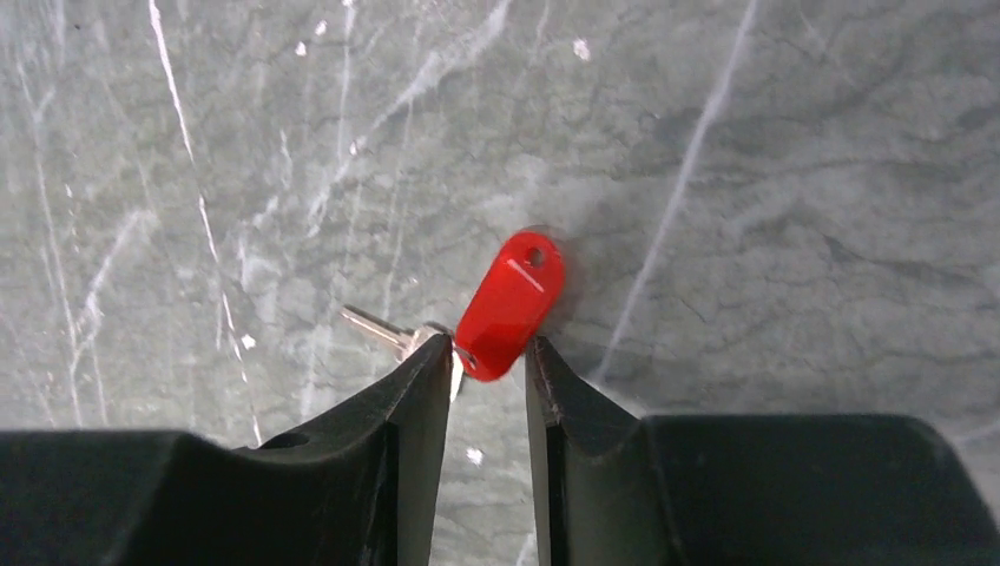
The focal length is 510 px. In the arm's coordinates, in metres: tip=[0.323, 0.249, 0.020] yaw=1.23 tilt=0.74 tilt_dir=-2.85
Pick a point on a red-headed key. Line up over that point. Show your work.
Red-headed key: pixel (519, 291)
Going straight down, the gripper lands at: (489, 344)
Offset right in the picture ≈ 0.009 m
Offset up in the picture ≈ 0.018 m
Picture right, in the arm's axes = (cos(yaw), sin(yaw)) = (cos(1.23), sin(1.23)) = (0.334, 0.942)
Picture up, in the arm's axes = (-sin(yaw), cos(yaw)) = (-0.942, 0.334)
Move = offset right × picture right + offset up × picture up = 0.009 × (0.334, 0.942) + 0.018 × (-0.942, 0.334) = (-0.014, 0.014) m
New position = tip + move = (0.323, 0.249) + (-0.014, 0.014) = (0.309, 0.263) m
Length of the move = √((-0.014)² + 0.014²) = 0.01980 m
Lined up before the move (within 0.02 m)? 0.01980 < 0.02, so yes
